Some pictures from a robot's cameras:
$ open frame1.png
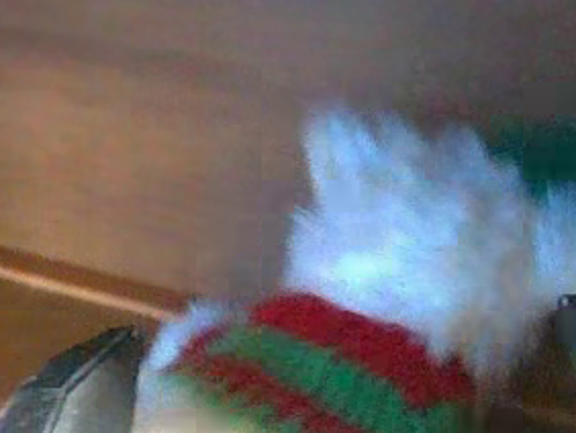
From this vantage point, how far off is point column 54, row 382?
91 mm

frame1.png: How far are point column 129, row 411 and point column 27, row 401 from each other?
24 mm

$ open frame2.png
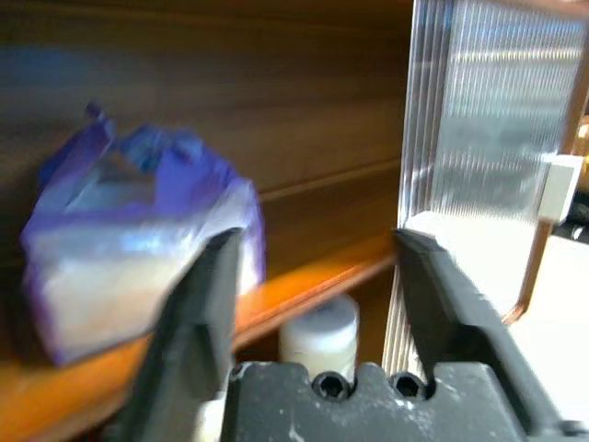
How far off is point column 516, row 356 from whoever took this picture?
69 mm

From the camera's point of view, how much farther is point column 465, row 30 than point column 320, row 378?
139 mm

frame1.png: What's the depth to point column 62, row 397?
88 mm

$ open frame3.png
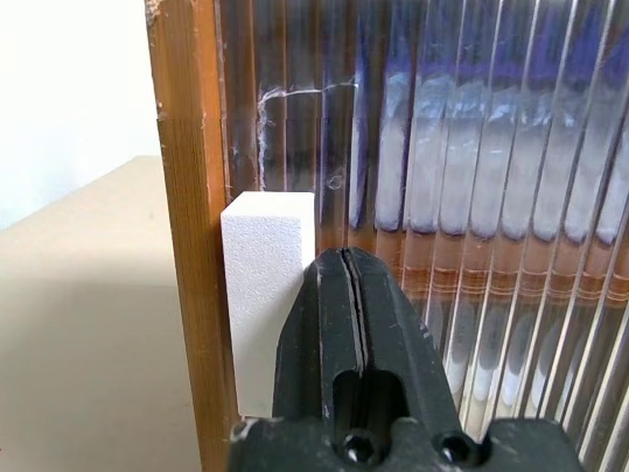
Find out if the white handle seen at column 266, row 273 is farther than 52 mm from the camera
yes

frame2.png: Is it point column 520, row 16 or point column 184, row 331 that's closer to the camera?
point column 184, row 331

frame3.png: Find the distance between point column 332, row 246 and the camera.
117 mm

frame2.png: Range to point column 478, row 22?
210 mm

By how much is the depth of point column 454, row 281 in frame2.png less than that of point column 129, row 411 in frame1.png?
26 mm

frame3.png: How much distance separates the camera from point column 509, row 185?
110 mm

